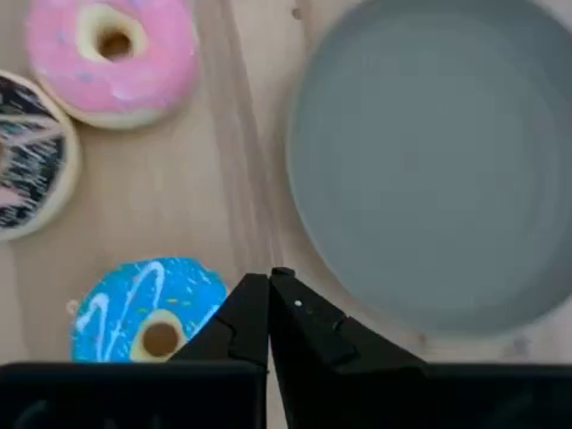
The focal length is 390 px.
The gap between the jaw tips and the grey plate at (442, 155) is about 184 mm.
